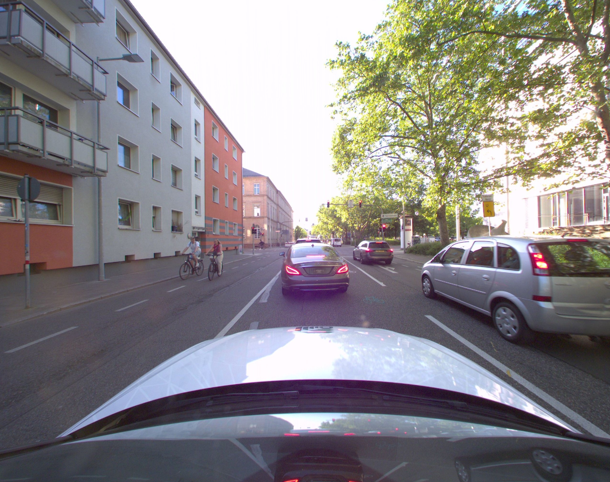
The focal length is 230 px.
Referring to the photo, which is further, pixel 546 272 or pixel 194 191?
pixel 194 191

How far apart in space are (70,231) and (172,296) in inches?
195

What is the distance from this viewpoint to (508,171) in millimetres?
14619

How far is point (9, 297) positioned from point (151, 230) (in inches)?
235

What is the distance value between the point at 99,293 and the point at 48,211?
3.76 meters

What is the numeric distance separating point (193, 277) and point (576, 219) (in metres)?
31.5

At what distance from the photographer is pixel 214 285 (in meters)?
8.50

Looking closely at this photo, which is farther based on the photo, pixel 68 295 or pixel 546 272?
pixel 68 295

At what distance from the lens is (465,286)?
14.6ft

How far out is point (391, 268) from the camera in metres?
12.1

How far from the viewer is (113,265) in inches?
405

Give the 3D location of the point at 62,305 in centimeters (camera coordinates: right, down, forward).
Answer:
(-618, 161, 613)

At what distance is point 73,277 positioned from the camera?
28.4 feet

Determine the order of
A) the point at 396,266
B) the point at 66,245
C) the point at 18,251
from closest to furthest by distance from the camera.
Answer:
the point at 18,251 < the point at 66,245 < the point at 396,266

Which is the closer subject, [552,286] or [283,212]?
[552,286]

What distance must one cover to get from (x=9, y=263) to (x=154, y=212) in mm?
6710

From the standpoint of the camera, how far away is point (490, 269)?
150 inches

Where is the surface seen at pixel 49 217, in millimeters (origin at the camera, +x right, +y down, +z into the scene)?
(-8792, -798, 8229)

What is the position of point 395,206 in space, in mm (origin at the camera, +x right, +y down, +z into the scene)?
(18330, -7016, 46722)

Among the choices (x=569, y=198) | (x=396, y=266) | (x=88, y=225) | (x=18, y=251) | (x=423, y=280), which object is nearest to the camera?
(x=423, y=280)

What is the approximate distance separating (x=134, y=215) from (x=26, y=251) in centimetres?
472

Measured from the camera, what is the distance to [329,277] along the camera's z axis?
5749mm

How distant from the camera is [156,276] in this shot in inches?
420
